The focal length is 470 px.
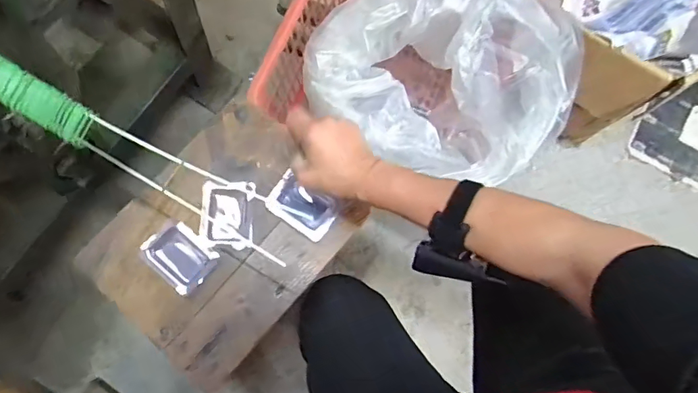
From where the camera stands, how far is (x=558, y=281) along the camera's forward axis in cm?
41.3

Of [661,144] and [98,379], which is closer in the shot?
[98,379]

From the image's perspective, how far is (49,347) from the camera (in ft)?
3.120

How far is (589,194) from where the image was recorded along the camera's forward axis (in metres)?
1.357

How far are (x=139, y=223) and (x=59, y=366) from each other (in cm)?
60.5

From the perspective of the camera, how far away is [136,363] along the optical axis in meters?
0.974

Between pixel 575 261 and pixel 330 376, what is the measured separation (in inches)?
13.70

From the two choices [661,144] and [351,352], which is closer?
[351,352]

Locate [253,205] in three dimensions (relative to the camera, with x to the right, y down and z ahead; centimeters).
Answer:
(-12.6, 1.2, 60.3)

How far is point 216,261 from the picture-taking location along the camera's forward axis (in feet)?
1.965

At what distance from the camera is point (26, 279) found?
89.1cm

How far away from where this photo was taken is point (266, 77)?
79.7cm

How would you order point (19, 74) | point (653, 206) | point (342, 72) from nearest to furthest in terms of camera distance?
point (19, 74)
point (342, 72)
point (653, 206)

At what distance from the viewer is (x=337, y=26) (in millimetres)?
826

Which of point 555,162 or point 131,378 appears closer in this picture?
point 131,378

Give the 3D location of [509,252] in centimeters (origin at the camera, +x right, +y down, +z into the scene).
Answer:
(13.8, 4.9, 43.1)

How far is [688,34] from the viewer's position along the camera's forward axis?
1269 millimetres

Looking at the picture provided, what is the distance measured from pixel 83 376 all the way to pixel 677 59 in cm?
141.1

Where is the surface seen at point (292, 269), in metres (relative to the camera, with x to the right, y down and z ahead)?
(-0.077, 0.095, 0.609)

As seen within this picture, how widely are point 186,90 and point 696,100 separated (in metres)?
1.482

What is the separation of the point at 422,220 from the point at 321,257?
0.188 m

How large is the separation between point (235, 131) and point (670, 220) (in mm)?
1224

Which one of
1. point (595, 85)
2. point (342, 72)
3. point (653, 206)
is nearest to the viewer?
point (342, 72)
